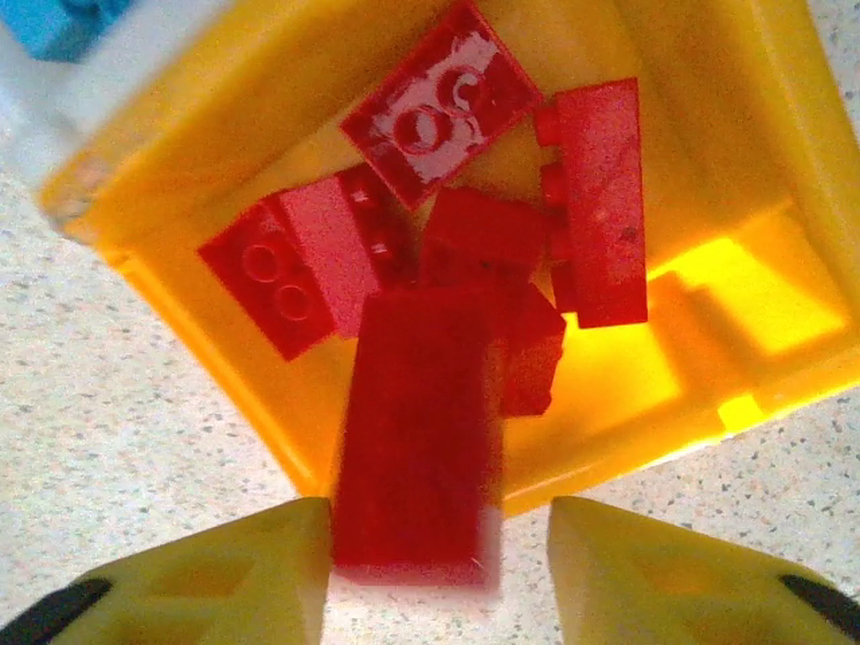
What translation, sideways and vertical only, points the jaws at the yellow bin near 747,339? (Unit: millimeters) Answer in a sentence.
Lining the jaws up with the yellow bin near 747,339 requires a translation of 67 millimetres right and 20 millimetres up.

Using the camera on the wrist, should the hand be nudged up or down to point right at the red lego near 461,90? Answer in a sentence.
For the fingers to point right at the red lego near 461,90, the wrist-cam view says move up.

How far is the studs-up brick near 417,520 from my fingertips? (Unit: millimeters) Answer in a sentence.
The studs-up brick near 417,520 is located 4 millimetres from the end effector's fingertips.

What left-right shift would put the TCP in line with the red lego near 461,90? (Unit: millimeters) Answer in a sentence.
Taken left-right from the claw, the red lego near 461,90 is located 6 millimetres right.

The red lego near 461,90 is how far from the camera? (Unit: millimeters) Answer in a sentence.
The red lego near 461,90 is at a depth of 138 millimetres.

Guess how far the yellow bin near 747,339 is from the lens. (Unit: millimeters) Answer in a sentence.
The range from the camera to the yellow bin near 747,339 is 114 millimetres.

